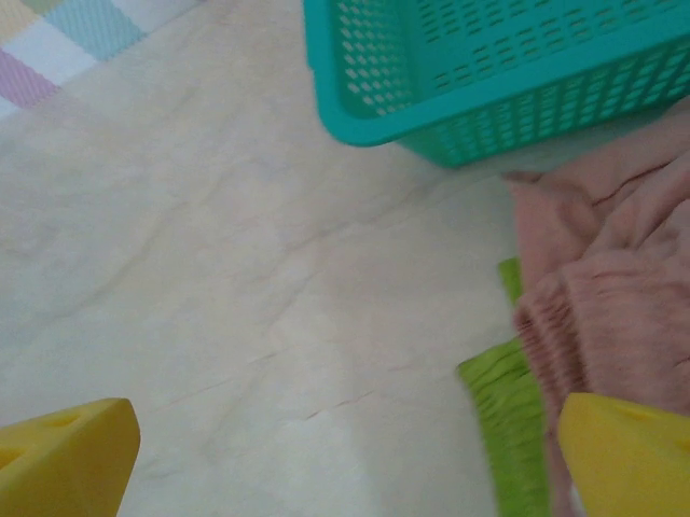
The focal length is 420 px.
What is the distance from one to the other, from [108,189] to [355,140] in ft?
1.24

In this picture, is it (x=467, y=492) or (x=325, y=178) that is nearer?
(x=467, y=492)

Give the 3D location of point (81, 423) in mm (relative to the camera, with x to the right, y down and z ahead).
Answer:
(-48, 30, 78)

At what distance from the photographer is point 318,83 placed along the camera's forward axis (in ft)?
0.72

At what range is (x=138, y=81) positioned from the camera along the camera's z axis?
0.51 meters

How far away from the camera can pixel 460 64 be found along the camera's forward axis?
30.6 cm

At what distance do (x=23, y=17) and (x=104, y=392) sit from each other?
45.6 centimetres

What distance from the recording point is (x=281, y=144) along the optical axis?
36.8 centimetres

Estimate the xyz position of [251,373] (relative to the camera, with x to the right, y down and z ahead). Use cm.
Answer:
(-6.5, 8.4, 31.4)

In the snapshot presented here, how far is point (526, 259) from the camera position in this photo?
0.654 ft

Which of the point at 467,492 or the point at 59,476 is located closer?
the point at 59,476

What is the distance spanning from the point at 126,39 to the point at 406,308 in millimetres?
512

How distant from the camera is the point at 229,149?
0.40 metres

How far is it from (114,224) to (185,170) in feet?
0.34

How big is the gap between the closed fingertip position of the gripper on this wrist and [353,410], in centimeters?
18.8

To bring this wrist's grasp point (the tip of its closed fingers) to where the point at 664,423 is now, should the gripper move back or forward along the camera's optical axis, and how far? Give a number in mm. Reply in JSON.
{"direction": "back", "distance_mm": 19}

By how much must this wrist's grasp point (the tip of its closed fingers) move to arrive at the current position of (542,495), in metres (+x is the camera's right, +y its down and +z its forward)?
(0.089, 0.070, 0.094)

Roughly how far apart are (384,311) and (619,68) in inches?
7.05

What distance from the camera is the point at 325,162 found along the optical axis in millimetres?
340

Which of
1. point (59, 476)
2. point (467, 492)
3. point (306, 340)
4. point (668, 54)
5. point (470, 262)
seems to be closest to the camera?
point (59, 476)

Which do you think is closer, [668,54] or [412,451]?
[668,54]

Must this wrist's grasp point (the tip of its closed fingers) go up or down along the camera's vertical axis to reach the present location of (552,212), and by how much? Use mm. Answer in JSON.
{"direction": "up", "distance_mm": 57}

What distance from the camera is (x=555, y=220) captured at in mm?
197

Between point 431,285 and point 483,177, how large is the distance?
79 mm

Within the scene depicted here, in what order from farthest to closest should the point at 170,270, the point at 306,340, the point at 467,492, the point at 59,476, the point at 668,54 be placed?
the point at 170,270 → the point at 306,340 → the point at 467,492 → the point at 668,54 → the point at 59,476

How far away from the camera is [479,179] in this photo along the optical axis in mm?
278

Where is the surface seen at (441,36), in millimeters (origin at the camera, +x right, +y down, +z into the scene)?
(77, -171, 321)
